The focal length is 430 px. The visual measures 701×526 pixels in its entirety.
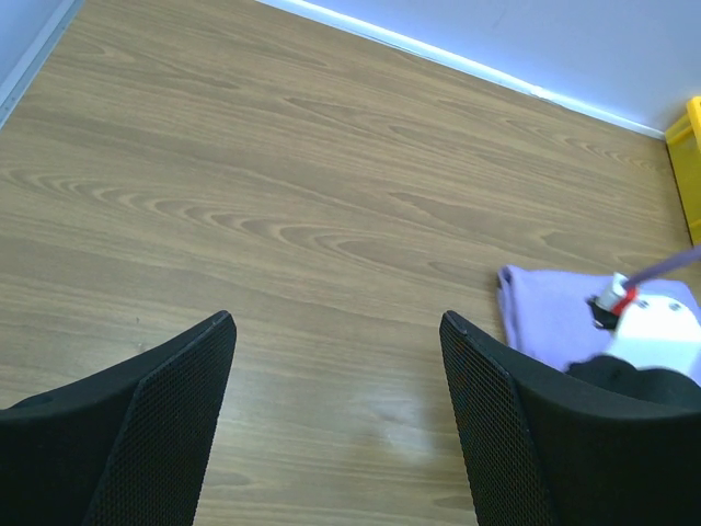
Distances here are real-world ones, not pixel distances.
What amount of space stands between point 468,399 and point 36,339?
0.333 meters

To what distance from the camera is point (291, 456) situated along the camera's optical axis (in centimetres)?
33.0

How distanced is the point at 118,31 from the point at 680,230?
28.67 inches

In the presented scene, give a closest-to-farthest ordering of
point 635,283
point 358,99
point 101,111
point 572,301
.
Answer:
point 635,283 < point 101,111 < point 572,301 < point 358,99

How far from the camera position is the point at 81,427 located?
0.067 m

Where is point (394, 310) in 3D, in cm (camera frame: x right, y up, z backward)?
(3.9, -4.0, -40.5)

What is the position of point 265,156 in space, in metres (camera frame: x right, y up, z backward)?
(-0.089, 0.114, -0.436)

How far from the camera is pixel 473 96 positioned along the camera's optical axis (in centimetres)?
56.5

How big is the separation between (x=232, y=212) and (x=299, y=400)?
0.182 metres

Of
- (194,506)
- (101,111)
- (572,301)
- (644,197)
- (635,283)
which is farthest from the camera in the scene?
(644,197)

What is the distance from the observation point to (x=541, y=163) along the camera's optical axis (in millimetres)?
548

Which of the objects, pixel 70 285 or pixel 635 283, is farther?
pixel 70 285

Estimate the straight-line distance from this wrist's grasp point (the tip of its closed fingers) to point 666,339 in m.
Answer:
0.226

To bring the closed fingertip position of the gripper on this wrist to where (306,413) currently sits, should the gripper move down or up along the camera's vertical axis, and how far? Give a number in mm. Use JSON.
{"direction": "down", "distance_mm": 99}

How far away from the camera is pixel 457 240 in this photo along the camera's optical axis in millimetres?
459

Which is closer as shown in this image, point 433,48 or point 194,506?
point 194,506

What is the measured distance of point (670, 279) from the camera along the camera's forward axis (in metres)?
0.523

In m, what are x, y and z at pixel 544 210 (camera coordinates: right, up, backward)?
(0.231, 0.069, -0.515)

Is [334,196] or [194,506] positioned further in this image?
[334,196]

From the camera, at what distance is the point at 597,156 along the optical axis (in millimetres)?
587

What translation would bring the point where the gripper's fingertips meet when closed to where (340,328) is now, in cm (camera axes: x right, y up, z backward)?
(-0.5, -3.5, -23.4)

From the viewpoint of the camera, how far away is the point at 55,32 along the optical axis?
43.0 centimetres

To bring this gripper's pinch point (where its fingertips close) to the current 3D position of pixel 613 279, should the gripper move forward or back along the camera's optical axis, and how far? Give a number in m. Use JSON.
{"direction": "forward", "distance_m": 0.137}

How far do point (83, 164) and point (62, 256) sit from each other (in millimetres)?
91

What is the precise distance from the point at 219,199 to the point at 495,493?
363 millimetres

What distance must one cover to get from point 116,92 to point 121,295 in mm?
214

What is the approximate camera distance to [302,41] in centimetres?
52.0
